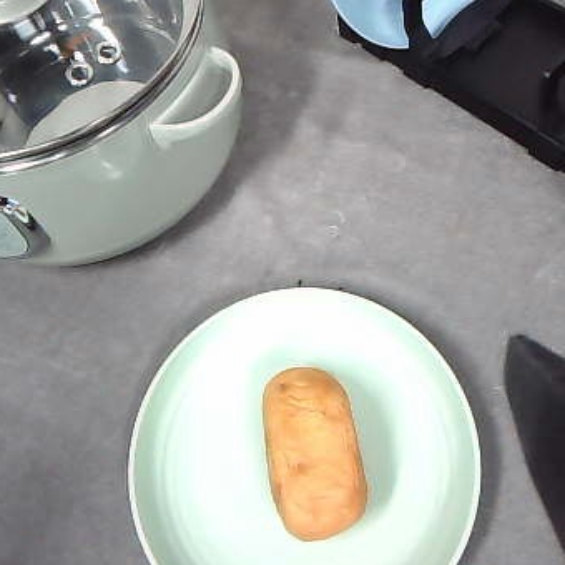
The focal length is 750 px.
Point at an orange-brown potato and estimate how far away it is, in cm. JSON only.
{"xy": [311, 441], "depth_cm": 39.8}
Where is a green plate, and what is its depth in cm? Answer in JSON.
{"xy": [205, 515], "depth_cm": 43.5}
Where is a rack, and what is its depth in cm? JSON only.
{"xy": [507, 60], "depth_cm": 57.2}
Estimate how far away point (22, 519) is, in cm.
46.1
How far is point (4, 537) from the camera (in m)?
0.46
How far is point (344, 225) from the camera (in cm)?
53.1
